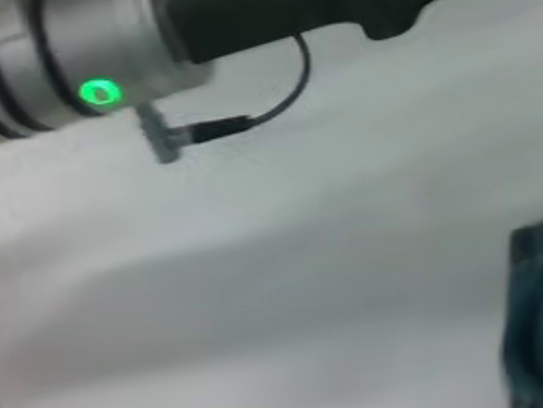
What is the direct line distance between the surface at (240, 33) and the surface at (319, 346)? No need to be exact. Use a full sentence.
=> Between the surface at (240, 33) and the surface at (319, 346), the distance is 6 inches.
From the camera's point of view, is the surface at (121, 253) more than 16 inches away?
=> Yes.
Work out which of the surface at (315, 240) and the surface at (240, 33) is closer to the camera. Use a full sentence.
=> From the camera's viewpoint, the closer of the surface at (315, 240) and the surface at (240, 33) is the surface at (240, 33).
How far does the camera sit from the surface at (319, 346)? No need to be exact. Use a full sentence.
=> The z-distance from the camera to the surface at (319, 346) is 17 inches.
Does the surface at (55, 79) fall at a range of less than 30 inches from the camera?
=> Yes.
